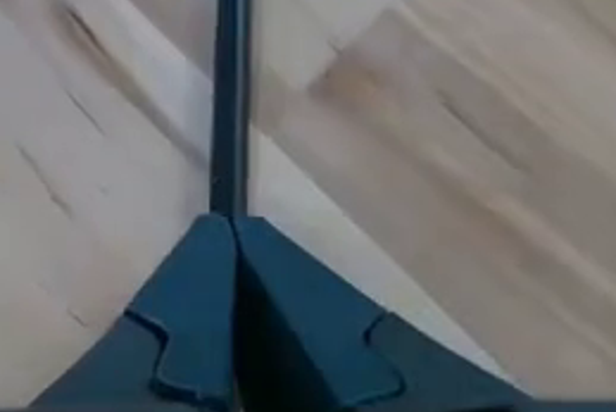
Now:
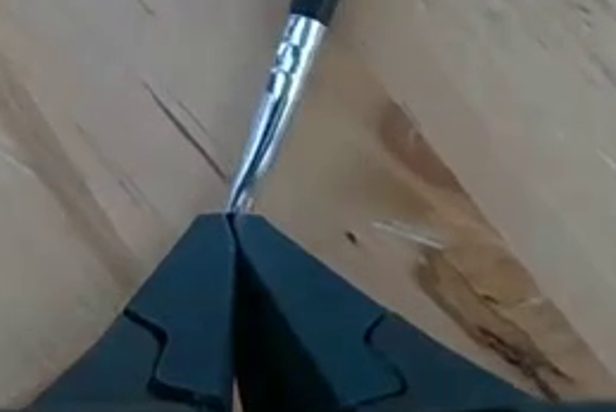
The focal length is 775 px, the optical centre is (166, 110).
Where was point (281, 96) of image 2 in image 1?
out of view
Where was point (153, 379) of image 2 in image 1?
on the gripper
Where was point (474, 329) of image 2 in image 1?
out of view
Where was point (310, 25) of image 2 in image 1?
out of view
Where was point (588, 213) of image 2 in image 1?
out of view
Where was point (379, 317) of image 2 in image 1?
on the gripper
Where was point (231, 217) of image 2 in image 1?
on the gripper
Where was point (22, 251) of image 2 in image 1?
out of view
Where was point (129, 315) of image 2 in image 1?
on the gripper
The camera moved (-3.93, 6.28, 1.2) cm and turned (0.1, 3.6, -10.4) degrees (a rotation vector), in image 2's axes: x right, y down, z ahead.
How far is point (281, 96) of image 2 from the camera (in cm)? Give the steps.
Match in image 1: out of view, so can't triangulate
Depth by eye ≈ 11.3 cm
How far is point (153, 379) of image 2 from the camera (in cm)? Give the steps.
Match in image 1: it moves with the camera, so can't triangulate
Depth by eye ≈ 6.2 cm
